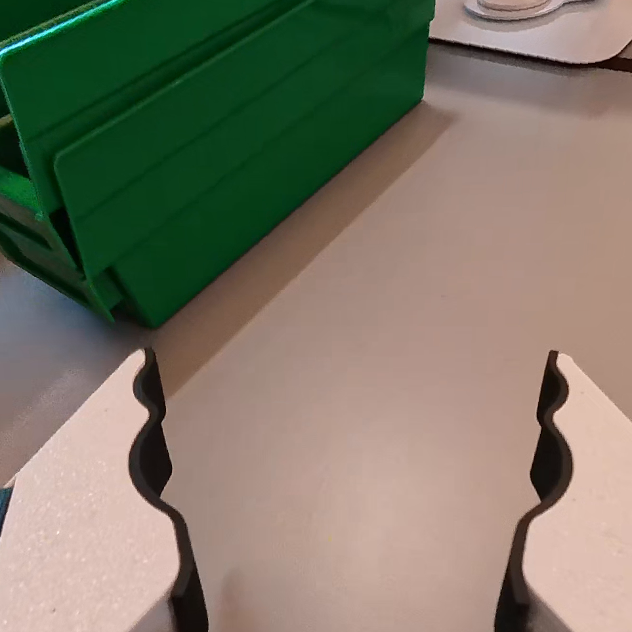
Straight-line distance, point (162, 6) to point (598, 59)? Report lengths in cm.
32.9 cm
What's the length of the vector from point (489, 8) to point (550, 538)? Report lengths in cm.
51.3 cm
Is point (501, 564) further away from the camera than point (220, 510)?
no
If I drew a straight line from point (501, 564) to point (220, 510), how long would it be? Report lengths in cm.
11.0 cm
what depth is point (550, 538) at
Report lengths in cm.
7.0 cm
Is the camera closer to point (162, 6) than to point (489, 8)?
yes
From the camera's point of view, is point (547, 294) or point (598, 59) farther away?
point (598, 59)
